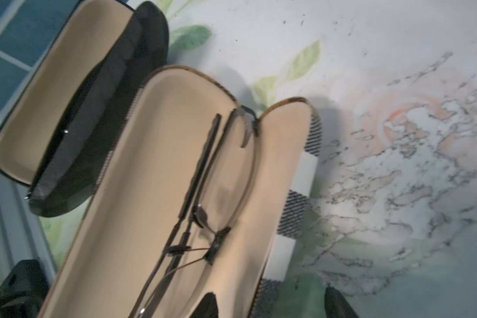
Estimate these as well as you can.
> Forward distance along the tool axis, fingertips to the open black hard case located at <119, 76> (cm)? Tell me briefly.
It's 8.1 cm.
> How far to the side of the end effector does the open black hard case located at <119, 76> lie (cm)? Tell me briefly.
Roughly 9.3 cm left.
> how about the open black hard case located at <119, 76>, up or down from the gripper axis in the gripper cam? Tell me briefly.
Camera frame says up.
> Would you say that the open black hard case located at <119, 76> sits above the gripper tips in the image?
Yes.
